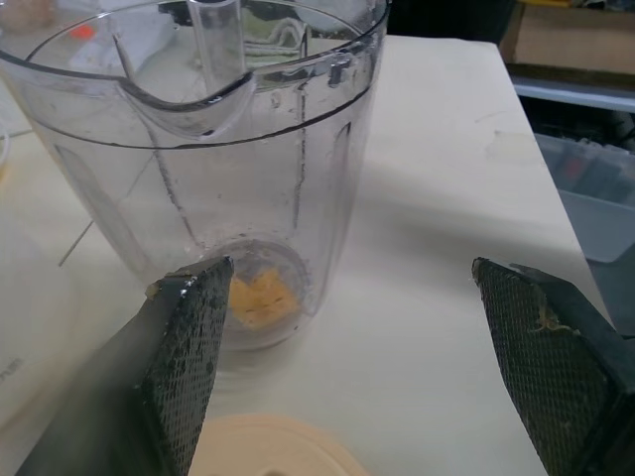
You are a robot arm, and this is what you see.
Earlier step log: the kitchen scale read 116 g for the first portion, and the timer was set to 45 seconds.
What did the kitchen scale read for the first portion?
The kitchen scale read 116 g for the first portion.
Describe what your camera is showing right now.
Between your two dark textured gripper fingers is a white tabletop with a tall clear pitcher-like container holding some orange-yellow pieces, and a round peach-coloured object sits in front.
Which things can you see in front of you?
Clear container, orange-yellow pieces, round peach-coloured object, white table, clear plastic bin, gripper fingers.
Please give distance of pixel (326, 81) from pixel (390, 243). Measure in centimeters.
19.9 cm.
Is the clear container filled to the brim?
No, it only has a few pieces at the bottom.
Estimate the camera's range to pixel (594, 145). Measure in centimeters.
113.5 cm.
